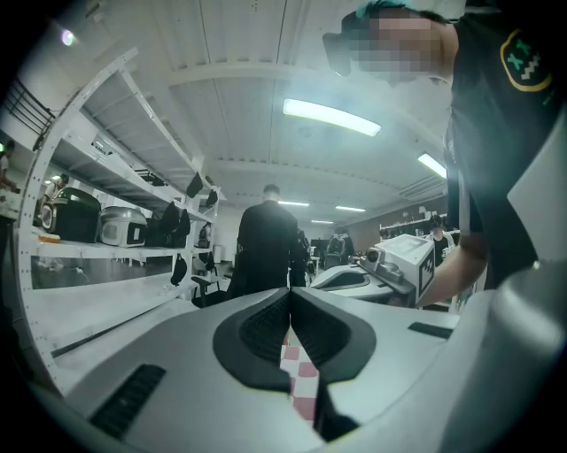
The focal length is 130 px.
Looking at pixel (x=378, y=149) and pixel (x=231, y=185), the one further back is pixel (x=231, y=185).
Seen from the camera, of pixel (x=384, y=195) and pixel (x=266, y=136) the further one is pixel (x=384, y=195).
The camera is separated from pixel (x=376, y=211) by four hundred seventy-nine centimetres.
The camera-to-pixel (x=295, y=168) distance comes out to two hundred ninety-five centimetres.
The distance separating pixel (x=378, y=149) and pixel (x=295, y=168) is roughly one hundred seventy-nine centimetres.
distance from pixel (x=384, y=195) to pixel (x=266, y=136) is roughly four hundred eight centimetres
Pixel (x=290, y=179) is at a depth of three hundred forty-one centimetres.
